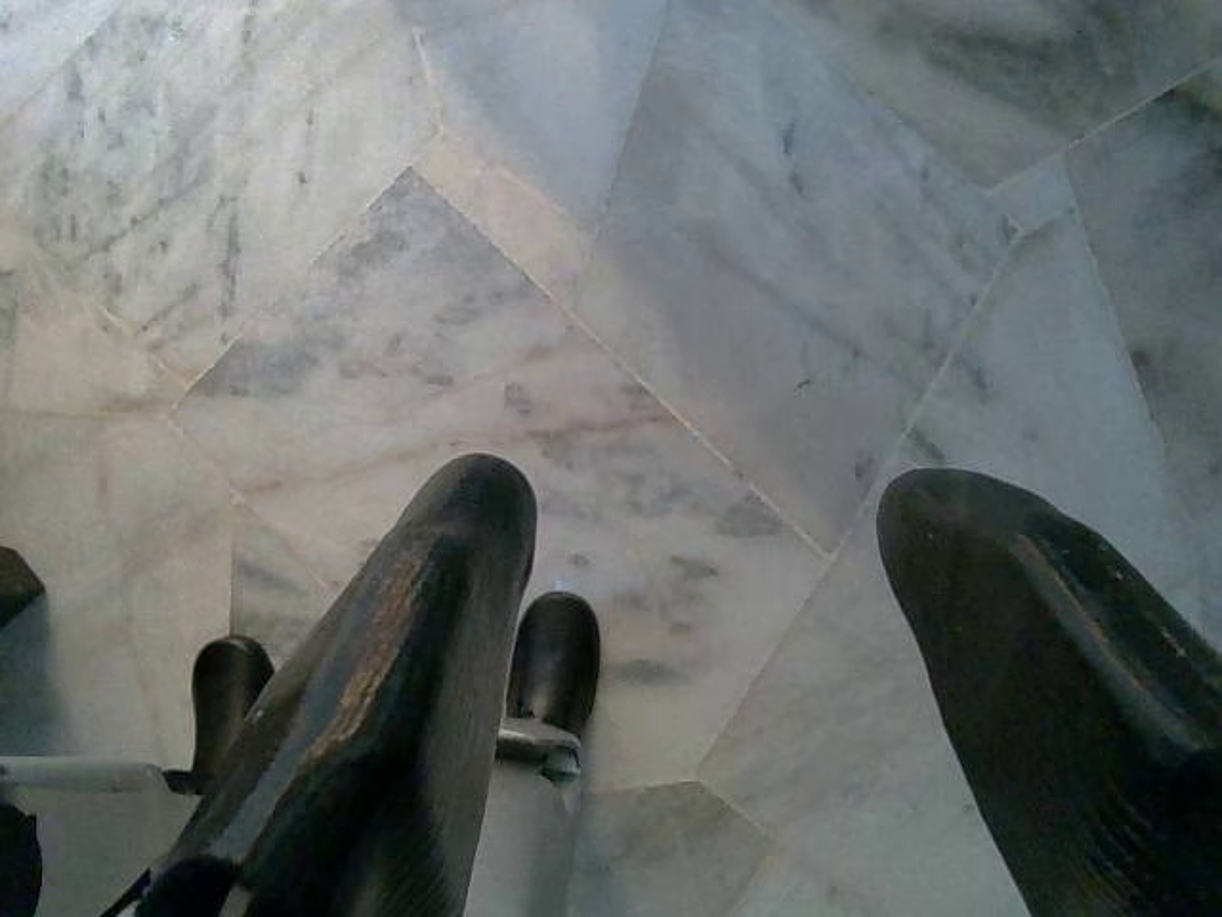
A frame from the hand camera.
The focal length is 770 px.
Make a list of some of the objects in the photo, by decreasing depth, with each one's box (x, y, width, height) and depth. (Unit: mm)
- black rubber-tipped metal leg: [191, 636, 82, 155], 636 mm
- black rubber-tipped metal leg: [506, 592, 94, 144], 615 mm

